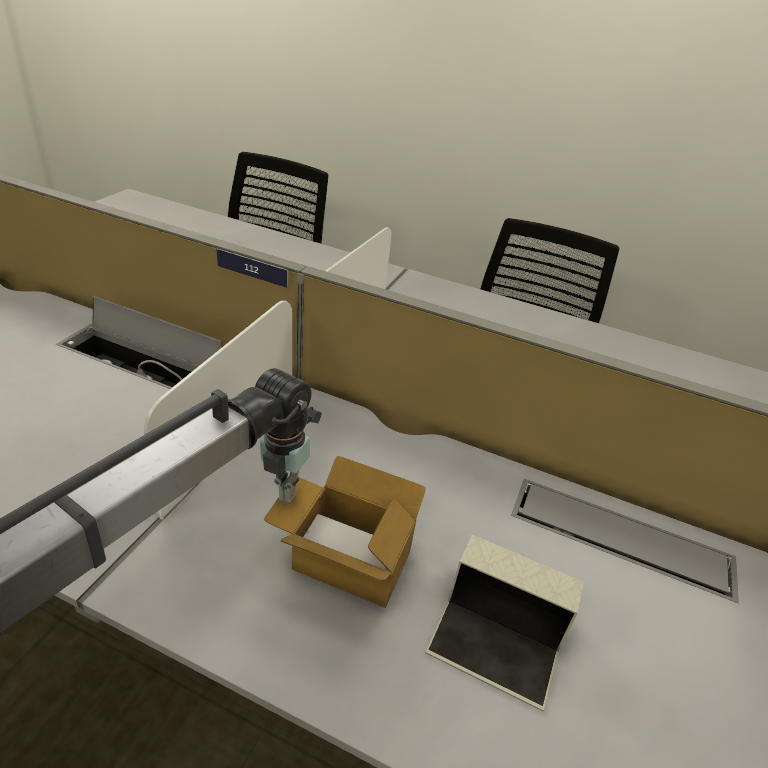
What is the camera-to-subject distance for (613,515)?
51.22 inches

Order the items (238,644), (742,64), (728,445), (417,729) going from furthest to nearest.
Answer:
1. (742,64)
2. (728,445)
3. (238,644)
4. (417,729)

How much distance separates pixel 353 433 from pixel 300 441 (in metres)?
0.422

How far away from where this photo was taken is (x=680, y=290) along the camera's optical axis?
2.704 m

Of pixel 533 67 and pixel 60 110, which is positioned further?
pixel 60 110

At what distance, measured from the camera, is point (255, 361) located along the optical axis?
1.322 m

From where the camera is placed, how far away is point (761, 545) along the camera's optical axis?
1.283 m

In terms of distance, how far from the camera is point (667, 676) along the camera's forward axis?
1022 millimetres

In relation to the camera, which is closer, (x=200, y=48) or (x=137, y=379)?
(x=137, y=379)

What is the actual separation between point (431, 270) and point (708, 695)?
8.021 ft

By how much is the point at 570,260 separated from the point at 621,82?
794mm

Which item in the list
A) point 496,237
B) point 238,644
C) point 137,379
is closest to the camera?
point 238,644

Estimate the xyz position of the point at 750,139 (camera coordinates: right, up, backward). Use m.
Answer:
(1.408, 0.939, -2.307)

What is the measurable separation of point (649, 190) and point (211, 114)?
2.232m

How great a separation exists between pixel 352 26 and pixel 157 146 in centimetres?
141.4

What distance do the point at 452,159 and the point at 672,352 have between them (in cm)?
145.1

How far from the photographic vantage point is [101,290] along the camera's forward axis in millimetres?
1715

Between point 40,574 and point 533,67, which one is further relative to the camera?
point 533,67

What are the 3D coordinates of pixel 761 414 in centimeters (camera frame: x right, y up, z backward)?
(71.4, -5.8, -113.5)

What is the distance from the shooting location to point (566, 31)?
7.751ft

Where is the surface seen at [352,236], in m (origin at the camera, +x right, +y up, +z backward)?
(-0.170, 0.797, -3.242)

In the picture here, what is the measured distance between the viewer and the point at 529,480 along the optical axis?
1362 millimetres

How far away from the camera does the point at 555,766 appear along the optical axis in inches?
35.11
